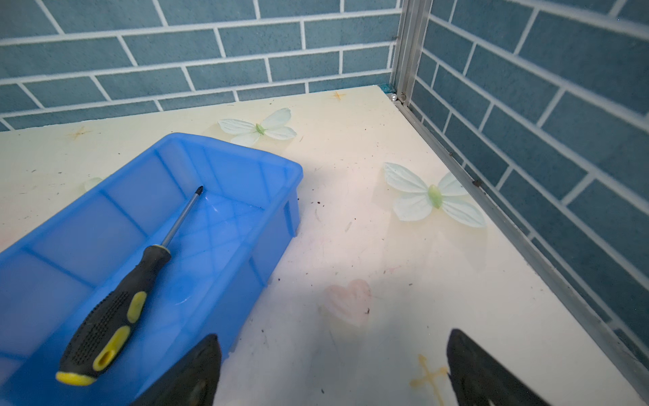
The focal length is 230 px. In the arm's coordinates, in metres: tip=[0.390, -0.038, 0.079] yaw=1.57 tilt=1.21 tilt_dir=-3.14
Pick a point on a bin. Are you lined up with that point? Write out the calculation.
Bin: at (266, 158)
Spot straight below the gripper: (329, 372)
Offset right in the picture ≈ -0.050 m
Offset up in the picture ≈ 0.128 m
Picture right, in the arm's axes = (cos(yaw), sin(yaw)) = (cos(1.57), sin(1.57)) = (0.001, 1.000)
Picture up, in the arm's axes = (-sin(yaw), cos(yaw)) = (-1.000, 0.001)
Move = offset right × picture right + offset up × picture up = -0.050 × (0.001, 1.000) + 0.128 × (-1.000, 0.001) = (-0.128, -0.050) m
Target = tip + move = (0.390, -0.038) + (-0.128, -0.050) = (0.262, -0.088) m
Length of the move = √((-0.128)² + (-0.050)²) = 0.137 m
Lined up (within 0.02 m)? 0.137 ≥ 0.02, so no
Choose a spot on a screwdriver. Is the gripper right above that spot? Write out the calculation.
Screwdriver: at (115, 309)
Spot straight below the gripper: (329, 372)
Offset right in the picture ≈ -0.138 m
Offset up in the picture ≈ 0.028 m
Picture right, in the arm's axes = (cos(yaw), sin(yaw)) = (cos(1.57), sin(1.57)) = (0.001, 1.000)
Picture up, in the arm's axes = (-sin(yaw), cos(yaw)) = (-1.000, 0.001)
Move = offset right × picture right + offset up × picture up = -0.138 × (0.001, 1.000) + 0.028 × (-1.000, 0.001) = (-0.028, -0.138) m
Target = tip + move = (0.390, -0.038) + (-0.028, -0.138) = (0.362, -0.176) m
Length of the move = √((-0.028)² + (-0.138)²) = 0.141 m
Lined up (within 0.02 m)? 0.141 ≥ 0.02, so no
